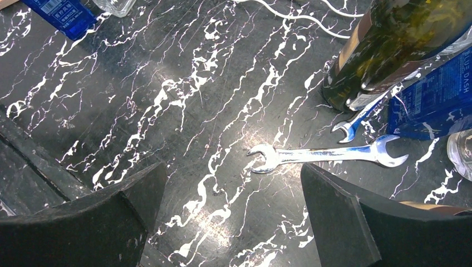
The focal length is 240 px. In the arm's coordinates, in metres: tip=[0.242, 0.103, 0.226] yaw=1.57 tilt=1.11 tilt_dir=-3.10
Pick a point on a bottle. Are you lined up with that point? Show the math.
Bottle: at (407, 29)
Where the gripper would land, going straight down: (245, 182)
Error right in the image ≈ 0.137 m
Error up in the image ≈ 0.109 m
Image right, in the arm's axes = (cos(yaw), sin(yaw)) = (cos(1.57), sin(1.57)) = (0.001, 1.000)
Image up, in the arm's axes = (-sin(yaw), cos(yaw)) = (-1.000, 0.001)
Move = error right · image right + error up · image up = 0.137 · (0.001, 1.000) + 0.109 · (-1.000, 0.001) = (-0.109, 0.137) m
New position = tip + move = (0.242, 0.103) + (-0.109, 0.137) = (0.133, 0.240) m
Length of the move = √((-0.109)² + 0.137²) = 0.175 m
Lined up (within 0.02 m)? 0.175 ≥ 0.02, so no
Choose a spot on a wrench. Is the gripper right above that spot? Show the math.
Wrench: at (372, 153)
Where the gripper would land, going straight down: (245, 182)
Error right in the image ≈ 0.184 m
Error up in the image ≈ 0.038 m
Image right, in the arm's axes = (cos(yaw), sin(yaw)) = (cos(1.57), sin(1.57)) = (0.001, 1.000)
Image up, in the arm's axes = (-sin(yaw), cos(yaw)) = (-1.000, 0.001)
Move = error right · image right + error up · image up = 0.184 · (0.001, 1.000) + 0.038 · (-1.000, 0.001) = (-0.038, 0.184) m
New position = tip + move = (0.242, 0.103) + (-0.038, 0.184) = (0.204, 0.287) m
Length of the move = √((-0.038)² + 0.184²) = 0.188 m
Lined up (within 0.02 m)? 0.188 ≥ 0.02, so no
